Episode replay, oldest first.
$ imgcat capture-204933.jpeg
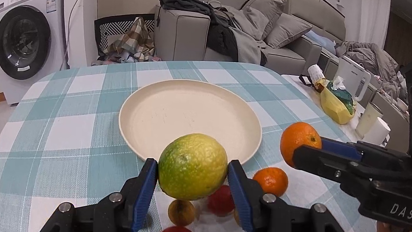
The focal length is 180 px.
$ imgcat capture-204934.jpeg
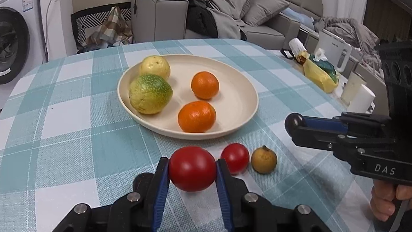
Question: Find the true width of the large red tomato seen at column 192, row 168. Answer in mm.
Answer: I'd put it at 30 mm.

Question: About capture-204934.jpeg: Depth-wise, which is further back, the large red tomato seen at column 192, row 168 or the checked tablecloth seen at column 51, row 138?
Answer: The checked tablecloth, I'd say.

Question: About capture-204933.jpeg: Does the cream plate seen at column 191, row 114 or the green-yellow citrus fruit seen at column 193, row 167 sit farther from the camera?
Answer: Probably the cream plate.

